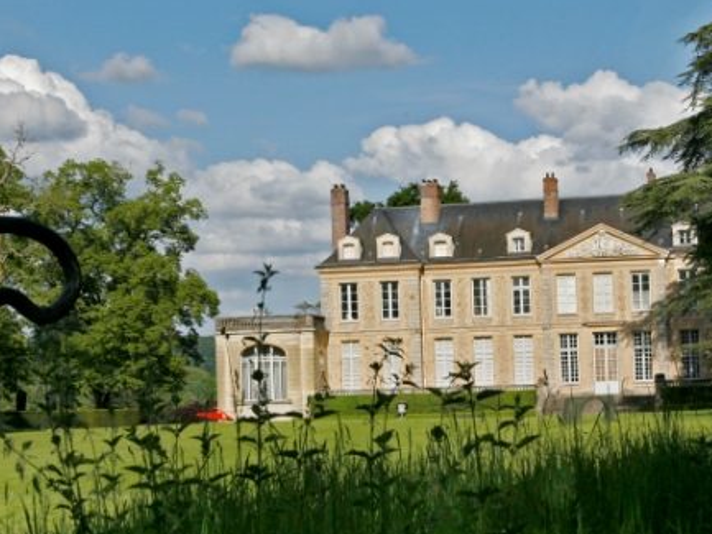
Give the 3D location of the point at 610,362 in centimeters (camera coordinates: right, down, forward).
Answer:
(1001, 378, 5418)

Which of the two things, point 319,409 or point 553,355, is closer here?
point 319,409

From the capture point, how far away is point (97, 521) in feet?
12.0

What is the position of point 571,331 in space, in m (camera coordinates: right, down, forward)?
(8.46, 2.55, 54.16)

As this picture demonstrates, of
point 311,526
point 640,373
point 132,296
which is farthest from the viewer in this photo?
point 640,373

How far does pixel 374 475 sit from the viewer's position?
4.42m

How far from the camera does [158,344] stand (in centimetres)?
3737

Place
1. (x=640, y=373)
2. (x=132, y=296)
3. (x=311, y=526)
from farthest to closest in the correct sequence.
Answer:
(x=640, y=373), (x=132, y=296), (x=311, y=526)

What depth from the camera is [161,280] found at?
127 ft

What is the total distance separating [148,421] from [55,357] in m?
0.84

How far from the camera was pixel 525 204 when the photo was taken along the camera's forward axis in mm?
55600

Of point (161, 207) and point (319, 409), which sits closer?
point (319, 409)

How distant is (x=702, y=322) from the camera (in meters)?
53.9

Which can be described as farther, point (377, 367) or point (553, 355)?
point (553, 355)

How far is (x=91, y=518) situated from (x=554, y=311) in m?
50.8

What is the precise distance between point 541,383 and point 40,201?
33.6 metres

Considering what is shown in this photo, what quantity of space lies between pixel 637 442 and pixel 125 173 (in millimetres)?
35244

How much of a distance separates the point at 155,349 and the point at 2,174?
6156mm

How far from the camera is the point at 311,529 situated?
3.69 meters

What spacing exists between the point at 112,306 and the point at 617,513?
112ft

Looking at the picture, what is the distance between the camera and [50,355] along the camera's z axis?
315 centimetres

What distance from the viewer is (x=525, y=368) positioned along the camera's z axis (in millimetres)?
55224

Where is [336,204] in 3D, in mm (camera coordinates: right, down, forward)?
(-807, -2494, 54965)
